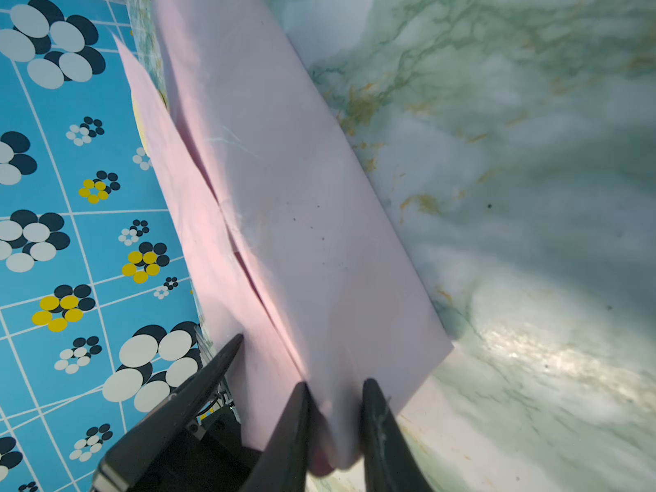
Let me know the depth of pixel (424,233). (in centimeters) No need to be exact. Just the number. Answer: 13
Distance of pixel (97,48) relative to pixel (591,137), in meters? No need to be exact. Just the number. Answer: 0.79
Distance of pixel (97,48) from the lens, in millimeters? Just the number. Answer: 551
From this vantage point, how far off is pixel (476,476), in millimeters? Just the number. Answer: 144
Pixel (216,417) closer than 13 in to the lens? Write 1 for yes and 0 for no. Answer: 1
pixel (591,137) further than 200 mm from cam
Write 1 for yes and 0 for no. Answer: 0
